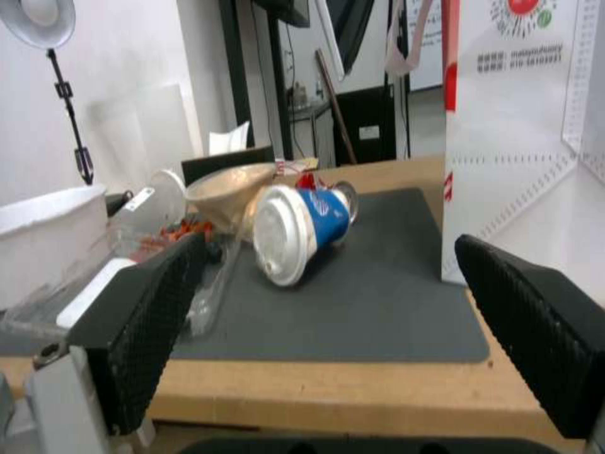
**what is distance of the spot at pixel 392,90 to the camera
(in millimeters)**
2658 mm

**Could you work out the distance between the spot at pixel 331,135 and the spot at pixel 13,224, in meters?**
2.389 m

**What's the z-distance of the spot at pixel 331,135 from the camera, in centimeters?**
272.4 cm

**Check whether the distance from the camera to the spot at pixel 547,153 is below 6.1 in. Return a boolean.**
false

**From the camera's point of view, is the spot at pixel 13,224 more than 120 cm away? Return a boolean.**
false

